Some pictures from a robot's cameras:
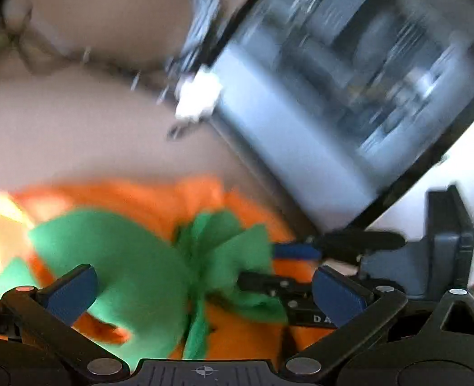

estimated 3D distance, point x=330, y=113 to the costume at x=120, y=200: 30.8 cm
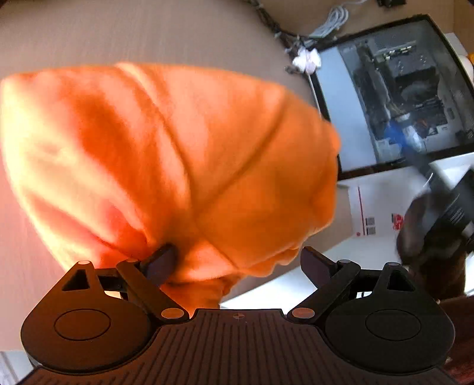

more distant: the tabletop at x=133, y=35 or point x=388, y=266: The tabletop at x=133, y=35
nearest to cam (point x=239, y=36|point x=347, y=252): Point x=239, y=36
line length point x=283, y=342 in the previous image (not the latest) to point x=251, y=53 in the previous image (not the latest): 39.9 cm
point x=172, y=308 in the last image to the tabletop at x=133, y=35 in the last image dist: 22.3 cm
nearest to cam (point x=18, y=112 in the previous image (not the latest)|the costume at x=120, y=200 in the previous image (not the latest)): The costume at x=120, y=200 in the previous image (not the latest)
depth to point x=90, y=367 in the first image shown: 5.8 cm
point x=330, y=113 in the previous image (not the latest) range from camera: 43.5 cm
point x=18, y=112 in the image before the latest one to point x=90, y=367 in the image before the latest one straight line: 32.5 cm
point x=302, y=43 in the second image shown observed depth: 46.8 cm
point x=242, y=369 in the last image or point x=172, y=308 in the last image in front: Point x=242, y=369 in the last image
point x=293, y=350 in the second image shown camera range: 4.5 cm
